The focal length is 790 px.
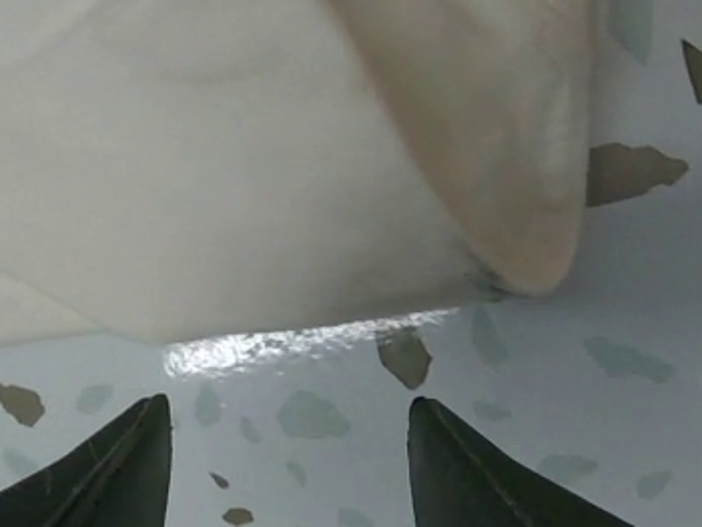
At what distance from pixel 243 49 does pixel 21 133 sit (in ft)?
0.227

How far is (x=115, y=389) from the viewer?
0.221 meters

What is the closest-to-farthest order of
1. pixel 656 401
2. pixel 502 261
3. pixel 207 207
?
1. pixel 502 261
2. pixel 656 401
3. pixel 207 207

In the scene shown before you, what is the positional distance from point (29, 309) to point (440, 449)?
14.9 cm

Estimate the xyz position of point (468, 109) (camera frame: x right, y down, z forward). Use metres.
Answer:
(0.023, -0.030, 0.161)

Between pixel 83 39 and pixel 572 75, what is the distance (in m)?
0.111

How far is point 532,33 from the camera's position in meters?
0.154

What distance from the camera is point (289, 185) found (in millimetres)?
182

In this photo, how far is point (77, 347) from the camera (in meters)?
0.221

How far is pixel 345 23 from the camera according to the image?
0.160 metres

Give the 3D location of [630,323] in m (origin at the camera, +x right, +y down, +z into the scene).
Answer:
(0.057, 0.013, 0.166)

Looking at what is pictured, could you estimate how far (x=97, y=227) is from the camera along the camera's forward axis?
0.204m

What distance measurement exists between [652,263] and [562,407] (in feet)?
0.125

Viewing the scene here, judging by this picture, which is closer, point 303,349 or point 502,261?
point 502,261

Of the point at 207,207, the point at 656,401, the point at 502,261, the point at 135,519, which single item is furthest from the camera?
the point at 207,207

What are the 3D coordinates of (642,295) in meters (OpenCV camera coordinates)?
(0.059, 0.007, 0.163)

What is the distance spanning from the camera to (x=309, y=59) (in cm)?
17.0

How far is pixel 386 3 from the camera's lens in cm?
16.1

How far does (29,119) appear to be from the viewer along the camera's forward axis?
0.200 metres

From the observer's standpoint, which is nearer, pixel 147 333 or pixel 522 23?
pixel 522 23

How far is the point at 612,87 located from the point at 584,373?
0.197 feet

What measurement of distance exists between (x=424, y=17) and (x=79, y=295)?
0.390 ft

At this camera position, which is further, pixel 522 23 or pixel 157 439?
pixel 522 23
